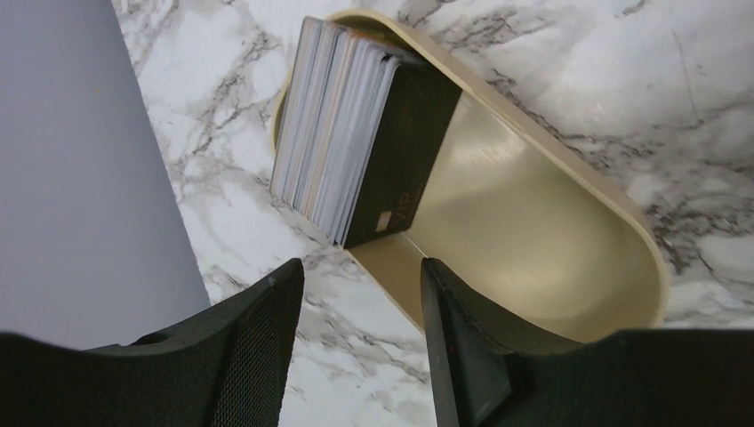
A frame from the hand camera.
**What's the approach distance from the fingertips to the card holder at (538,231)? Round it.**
about 3 centimetres

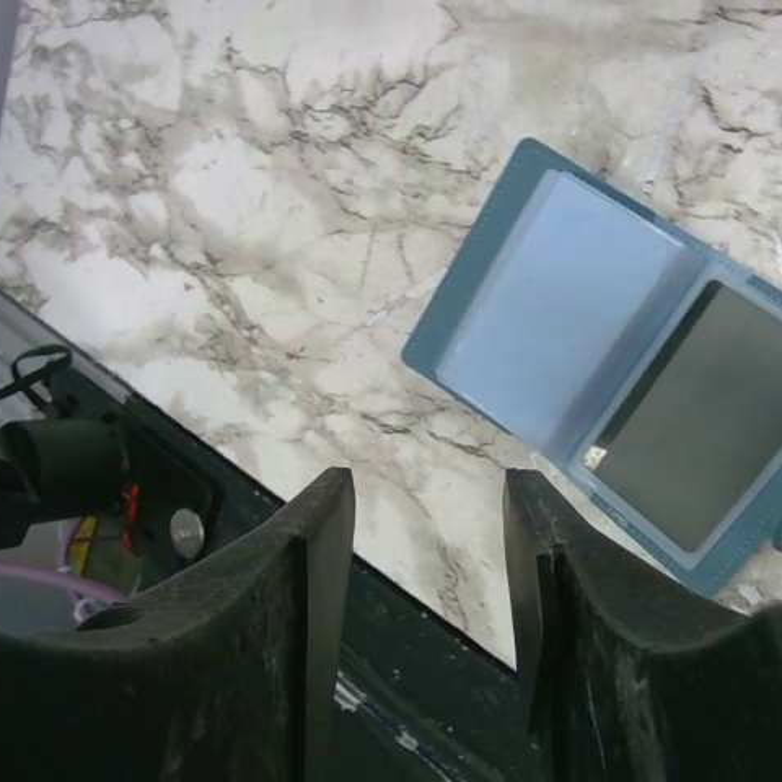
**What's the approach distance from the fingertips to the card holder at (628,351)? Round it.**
about 10 centimetres

